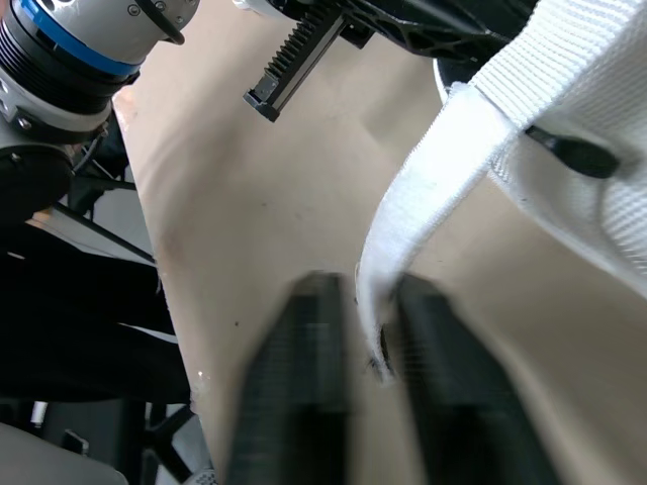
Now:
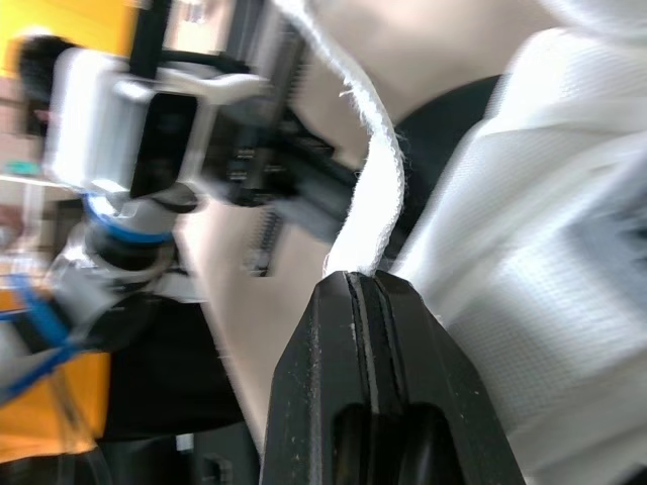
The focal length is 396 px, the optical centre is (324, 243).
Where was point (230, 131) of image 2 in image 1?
out of view
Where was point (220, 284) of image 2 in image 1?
[171, 190]
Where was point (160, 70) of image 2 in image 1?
out of view
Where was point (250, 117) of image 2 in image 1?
out of view
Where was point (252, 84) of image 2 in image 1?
out of view
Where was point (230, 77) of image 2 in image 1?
out of view
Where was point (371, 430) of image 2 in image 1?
on the gripper
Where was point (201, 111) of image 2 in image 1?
out of view
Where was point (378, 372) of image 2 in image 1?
on the gripper
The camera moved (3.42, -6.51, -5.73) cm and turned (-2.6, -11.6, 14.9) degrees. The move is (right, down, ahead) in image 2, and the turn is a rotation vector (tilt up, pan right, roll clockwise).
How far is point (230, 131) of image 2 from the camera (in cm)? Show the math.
In image 1: out of view, so can't triangulate
Depth ≈ 16.8 cm
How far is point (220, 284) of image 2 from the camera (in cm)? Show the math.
In image 1: (171, 190)
Lens distortion: small
With the camera's turn undone = (171, 190) rotated by (2.6, 11.6, -14.9) degrees = (246, 204)
Shift in y = 204 - 284 = -80 px
Pixels from centre = 204 - 243 = -39 px
Depth = (focal length * move down - pixels from centre * move ahead) / shift = (396 * (-6.51) - (-39) * (-5.73)) / (-80) = (-2577.96 - 223.47) / (-80) = -2801.43 / (-80) = 35.0 cm
